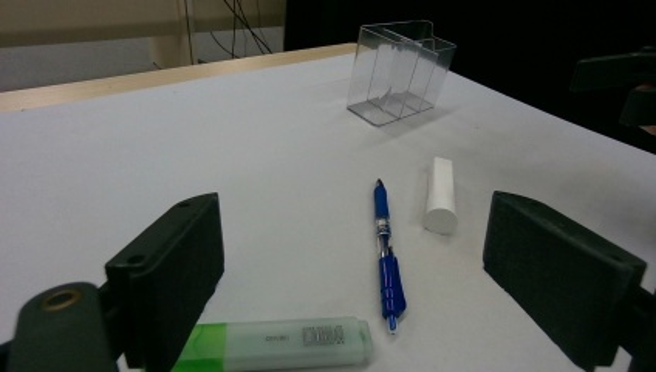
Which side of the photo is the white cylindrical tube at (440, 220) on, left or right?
right
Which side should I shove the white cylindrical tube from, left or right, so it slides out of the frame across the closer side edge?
left
